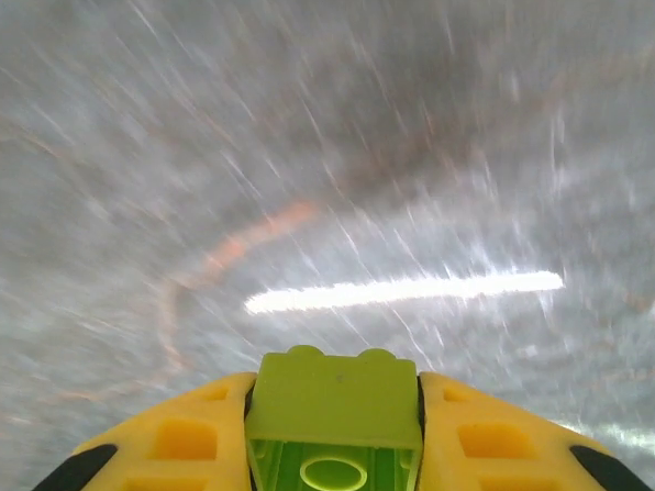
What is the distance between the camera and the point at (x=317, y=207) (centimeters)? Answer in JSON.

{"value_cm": 15.4}

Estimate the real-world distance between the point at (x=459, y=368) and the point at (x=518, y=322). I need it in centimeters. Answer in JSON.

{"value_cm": 3.0}

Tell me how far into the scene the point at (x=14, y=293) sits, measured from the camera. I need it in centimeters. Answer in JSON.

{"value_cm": 20.3}

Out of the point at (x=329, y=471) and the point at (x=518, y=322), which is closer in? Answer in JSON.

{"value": "point at (x=329, y=471)"}

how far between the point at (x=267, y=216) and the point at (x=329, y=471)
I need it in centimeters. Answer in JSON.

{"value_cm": 9.5}

